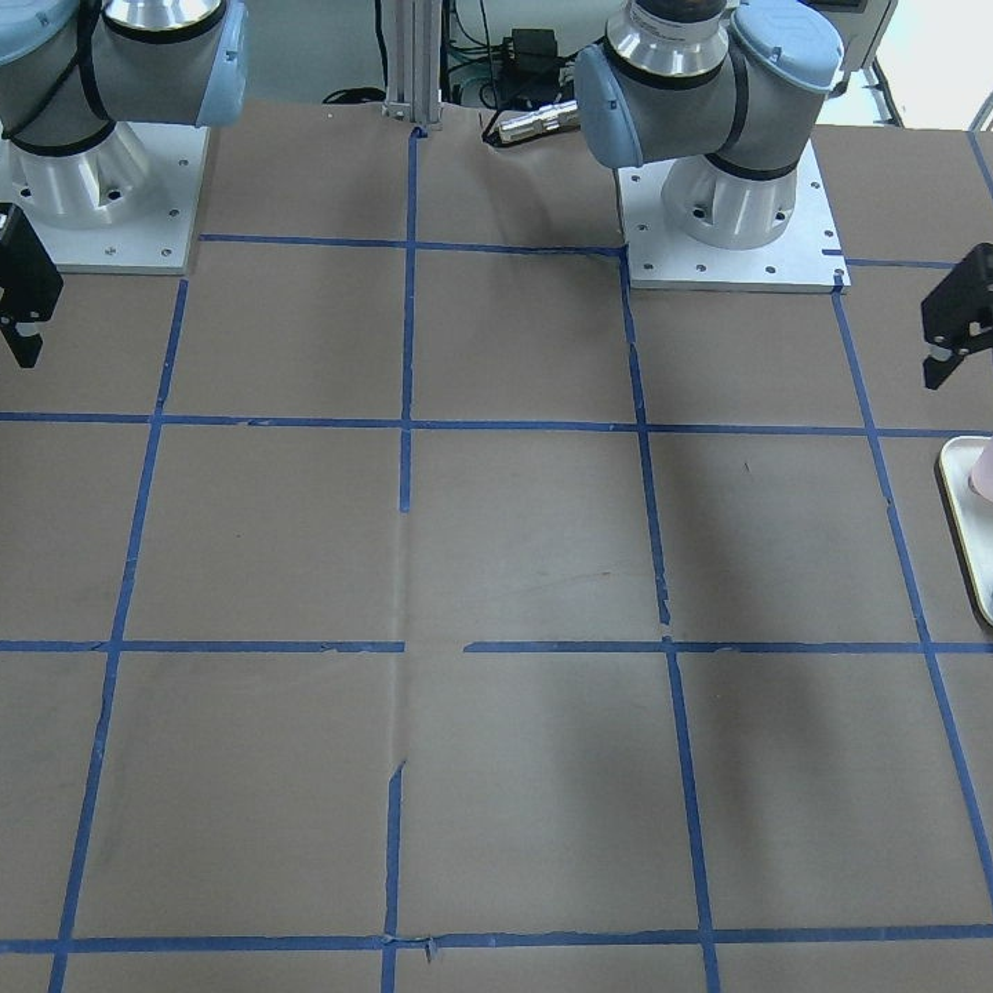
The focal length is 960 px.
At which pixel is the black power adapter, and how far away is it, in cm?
(534, 47), 225.9 cm
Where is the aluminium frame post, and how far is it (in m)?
(414, 94), 1.160 m
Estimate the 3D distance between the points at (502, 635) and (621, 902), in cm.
24.2
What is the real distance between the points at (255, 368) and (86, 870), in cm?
49.9
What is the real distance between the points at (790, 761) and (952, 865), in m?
0.145
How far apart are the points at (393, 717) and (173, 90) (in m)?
0.628
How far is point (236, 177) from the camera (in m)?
1.139
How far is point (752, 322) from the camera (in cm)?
105.7
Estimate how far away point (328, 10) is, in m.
2.354
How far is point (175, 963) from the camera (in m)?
0.718
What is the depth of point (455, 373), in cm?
100.0
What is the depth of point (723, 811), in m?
0.796
